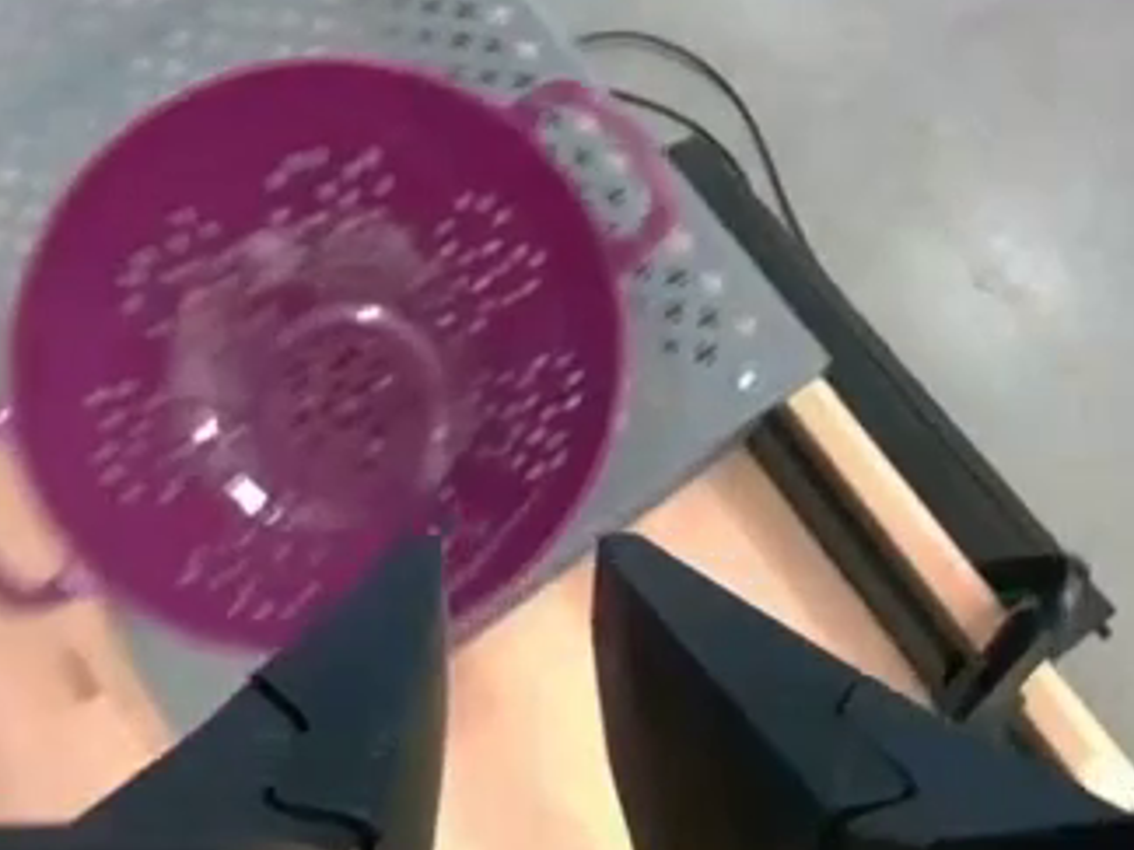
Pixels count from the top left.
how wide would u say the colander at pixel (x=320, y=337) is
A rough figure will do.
About 15 cm.
